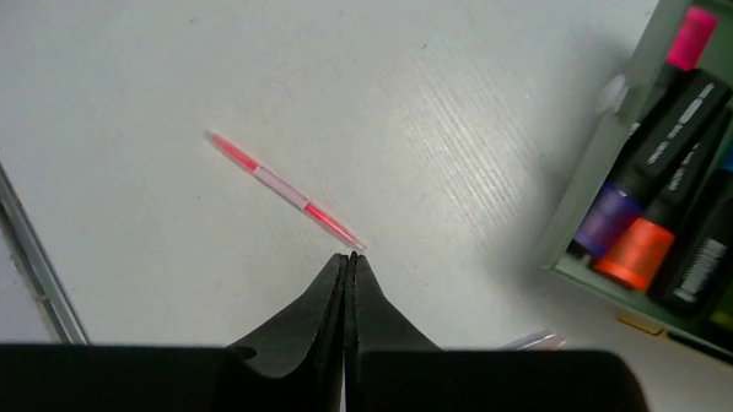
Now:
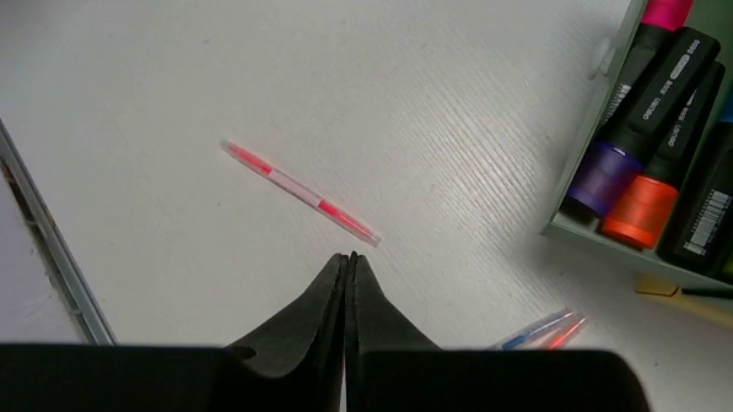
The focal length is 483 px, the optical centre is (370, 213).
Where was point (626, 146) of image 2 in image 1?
[629, 188]
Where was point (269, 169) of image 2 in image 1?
[254, 166]
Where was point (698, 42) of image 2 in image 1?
[711, 86]
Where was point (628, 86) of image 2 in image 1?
[637, 124]
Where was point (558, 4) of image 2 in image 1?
[566, 15]
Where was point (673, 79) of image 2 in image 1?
[683, 123]
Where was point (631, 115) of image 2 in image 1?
[637, 156]
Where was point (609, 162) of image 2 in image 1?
[610, 203]
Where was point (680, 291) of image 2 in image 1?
[665, 333]
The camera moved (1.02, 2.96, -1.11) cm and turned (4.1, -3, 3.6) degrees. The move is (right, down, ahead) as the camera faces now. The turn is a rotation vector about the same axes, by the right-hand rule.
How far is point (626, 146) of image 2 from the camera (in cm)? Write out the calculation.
In image 1: (629, 188)
Lens distortion: small
Without the rotation = (629, 188) rotated by (-4.1, 3, -3.6) degrees = (661, 205)
Parallax in y = 205 - 146 = 59 px
Pixels from centre = 205 - 213 = -8 px
Depth = (focal length * move down - pixels from centre * move ahead) / parallax = (483 * 2.96 - (-8) * (-1.11)) / 59 = (1429.68 - 8.88) / 59 = 1420.8 / 59 = 24.1 cm
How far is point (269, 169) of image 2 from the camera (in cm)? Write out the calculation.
In image 1: (254, 166)
Lens distortion: small
Without the rotation = (254, 166) rotated by (-4.1, 3, -3.6) degrees = (279, 207)
Parallax in y = 207 - 169 = 38 px
Pixels from centre = 207 - 213 = -6 px
Depth = (focal length * move down - pixels from centre * move ahead) / parallax = (483 * 2.96 - (-6) * (-1.11)) / 38 = (1429.68 - 6.66) / 38 = 1423.02 / 38 = 37.4 cm
